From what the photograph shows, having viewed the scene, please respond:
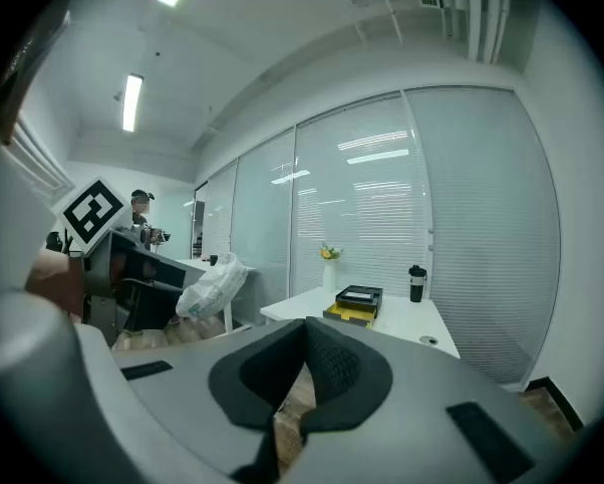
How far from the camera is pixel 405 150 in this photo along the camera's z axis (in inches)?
33.17

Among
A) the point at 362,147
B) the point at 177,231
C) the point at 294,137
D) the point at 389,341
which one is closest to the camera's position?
the point at 389,341

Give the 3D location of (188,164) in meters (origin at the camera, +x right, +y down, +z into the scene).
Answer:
(-2.896, -1.952, 3.099)

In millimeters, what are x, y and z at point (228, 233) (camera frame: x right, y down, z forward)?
(-1059, -122, 2066)

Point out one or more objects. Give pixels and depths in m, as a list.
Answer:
- box (354,301): 0.653 m

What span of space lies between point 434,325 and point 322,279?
2.737 feet

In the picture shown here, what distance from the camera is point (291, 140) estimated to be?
1.465 metres

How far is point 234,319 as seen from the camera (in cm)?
193.4

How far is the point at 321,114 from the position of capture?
124.4 cm

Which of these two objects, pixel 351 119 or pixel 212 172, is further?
pixel 212 172

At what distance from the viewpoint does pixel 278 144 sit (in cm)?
158.3

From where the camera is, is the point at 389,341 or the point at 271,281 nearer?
the point at 389,341

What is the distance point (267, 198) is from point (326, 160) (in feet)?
2.452

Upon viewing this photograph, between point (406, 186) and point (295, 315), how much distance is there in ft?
3.389

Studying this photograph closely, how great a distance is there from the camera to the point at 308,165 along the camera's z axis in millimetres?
1319

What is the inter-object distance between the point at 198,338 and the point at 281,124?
8.801 ft

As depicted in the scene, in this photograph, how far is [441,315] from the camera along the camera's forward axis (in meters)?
0.672

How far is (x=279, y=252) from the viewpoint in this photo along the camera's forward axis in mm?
1464
